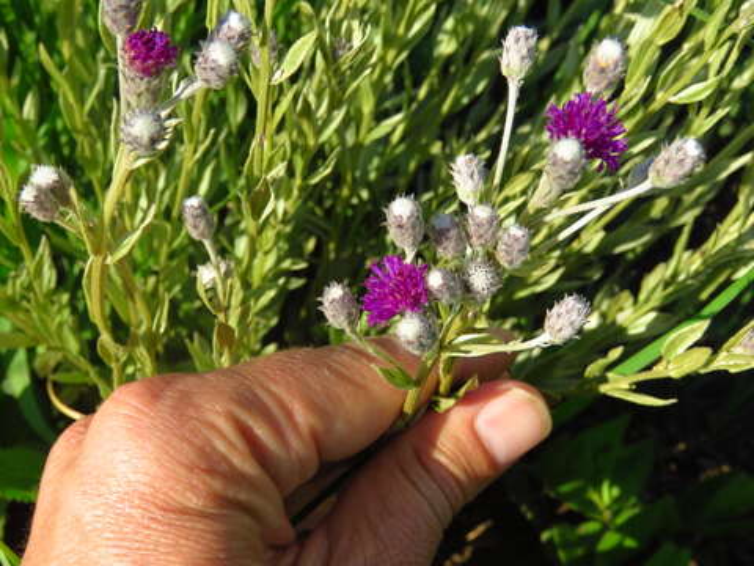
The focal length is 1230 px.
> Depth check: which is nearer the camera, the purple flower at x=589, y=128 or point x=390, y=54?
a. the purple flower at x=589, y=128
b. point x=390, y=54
a
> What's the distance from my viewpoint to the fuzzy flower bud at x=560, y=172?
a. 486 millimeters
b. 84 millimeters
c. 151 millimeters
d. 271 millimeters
d
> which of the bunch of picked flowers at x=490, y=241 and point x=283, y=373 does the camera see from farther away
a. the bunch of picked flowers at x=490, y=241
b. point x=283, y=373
b
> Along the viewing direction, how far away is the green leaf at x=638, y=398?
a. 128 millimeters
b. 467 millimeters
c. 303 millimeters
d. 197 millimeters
c
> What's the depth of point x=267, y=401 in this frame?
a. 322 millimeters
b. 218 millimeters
a
